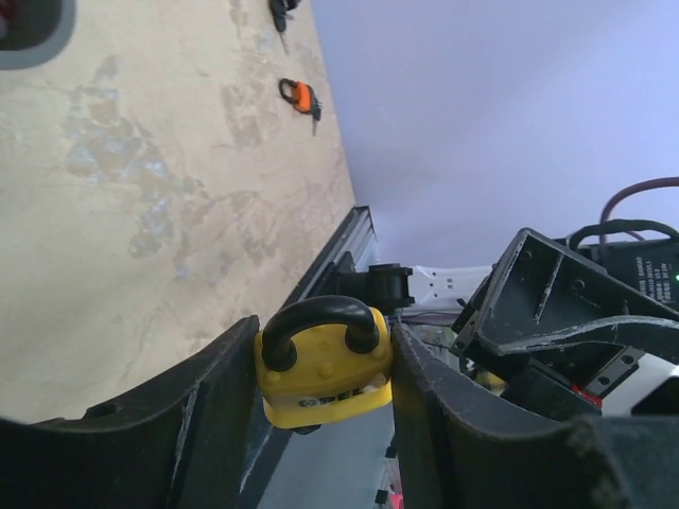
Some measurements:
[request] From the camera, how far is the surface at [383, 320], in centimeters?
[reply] 13.9
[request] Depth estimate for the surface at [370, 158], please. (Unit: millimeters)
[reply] 928
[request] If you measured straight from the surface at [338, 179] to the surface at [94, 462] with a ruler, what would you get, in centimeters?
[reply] 82.6
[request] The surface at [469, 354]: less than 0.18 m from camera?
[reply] nope
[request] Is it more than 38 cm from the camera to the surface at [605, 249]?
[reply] nope
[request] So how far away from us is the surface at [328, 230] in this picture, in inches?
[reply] 30.5
